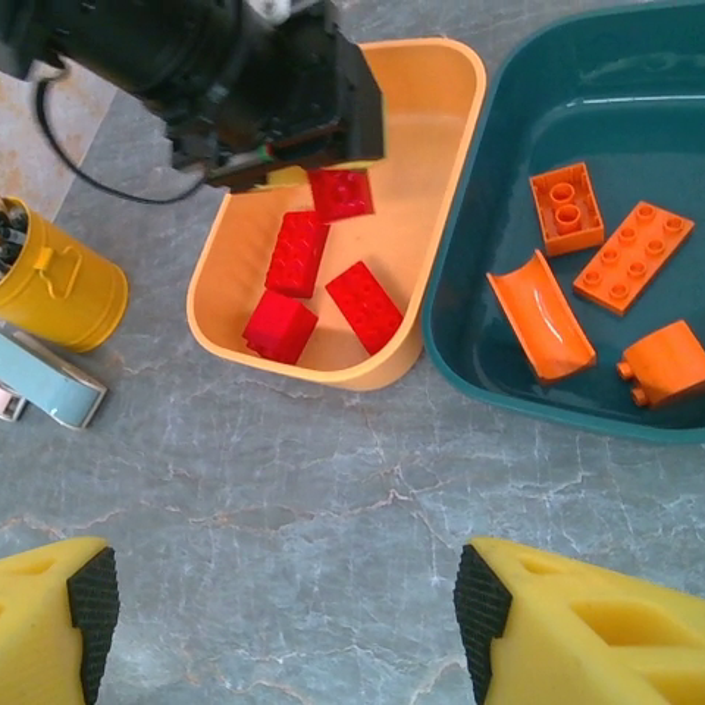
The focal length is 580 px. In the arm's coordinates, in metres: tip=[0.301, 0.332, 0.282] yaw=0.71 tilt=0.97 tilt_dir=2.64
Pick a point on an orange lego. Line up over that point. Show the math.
Orange lego: pixel (651, 234)
Where the gripper would land: (511, 592)
Offset right in the image ≈ 0.108 m
Offset up in the image ≈ 0.187 m
Image right, in the arm's axes = (cos(yaw), sin(yaw)) = (cos(0.71), sin(0.71)) = (0.758, 0.652)
Image up, in the arm's axes = (-sin(yaw), cos(yaw)) = (-0.652, 0.758)
Move = offset right × image right + offset up × image up = 0.108 × (0.758, 0.652) + 0.187 × (-0.652, 0.758) = (-0.040, 0.212) m
Goal = tip + move = (0.301, 0.332) + (-0.040, 0.212) = (0.261, 0.544) m
Length of the move = √((-0.040)² + 0.212²) = 0.216 m
Lined up to begin with (within 0.02 m)? 0.216 ≥ 0.02, so no
